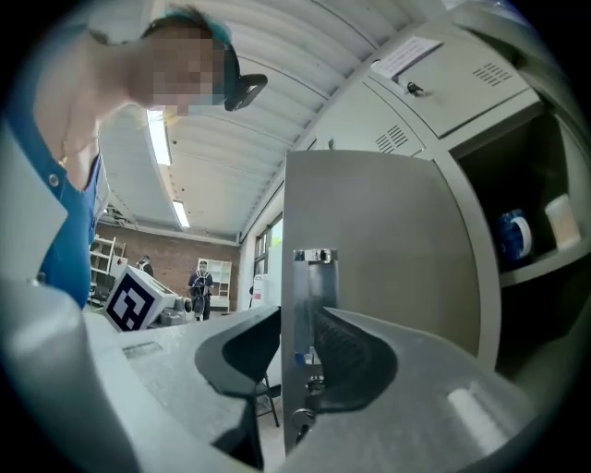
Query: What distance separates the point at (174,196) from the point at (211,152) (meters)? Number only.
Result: 1.59
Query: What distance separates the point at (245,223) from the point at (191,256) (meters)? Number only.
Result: 2.13
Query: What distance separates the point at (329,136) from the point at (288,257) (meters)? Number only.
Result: 0.54
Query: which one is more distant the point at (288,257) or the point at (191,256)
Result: point at (191,256)
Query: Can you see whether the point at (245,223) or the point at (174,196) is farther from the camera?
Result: point at (245,223)
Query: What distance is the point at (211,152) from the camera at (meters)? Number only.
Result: 1.70
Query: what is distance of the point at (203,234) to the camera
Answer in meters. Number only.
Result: 4.14
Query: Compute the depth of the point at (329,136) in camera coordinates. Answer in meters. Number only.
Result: 0.46
